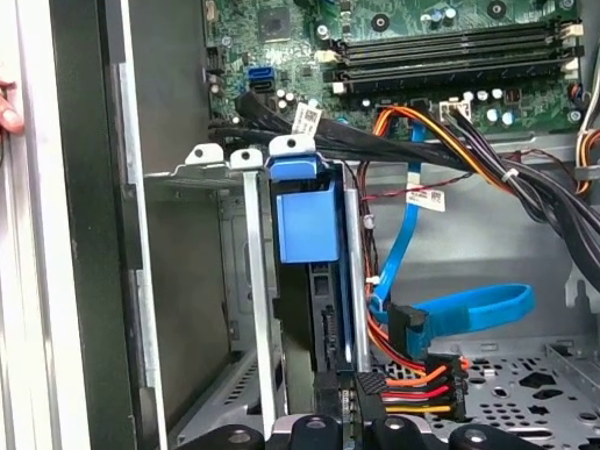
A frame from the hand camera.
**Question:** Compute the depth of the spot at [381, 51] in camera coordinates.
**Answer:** 0.296 m.

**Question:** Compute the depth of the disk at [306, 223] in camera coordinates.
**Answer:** 0.174 m.

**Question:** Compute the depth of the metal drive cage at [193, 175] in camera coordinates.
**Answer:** 0.198 m.

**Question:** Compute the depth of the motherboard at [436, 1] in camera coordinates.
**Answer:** 0.296 m.

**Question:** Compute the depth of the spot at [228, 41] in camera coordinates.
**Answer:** 0.315 m.

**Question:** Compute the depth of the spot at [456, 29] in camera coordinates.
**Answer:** 0.295 m.

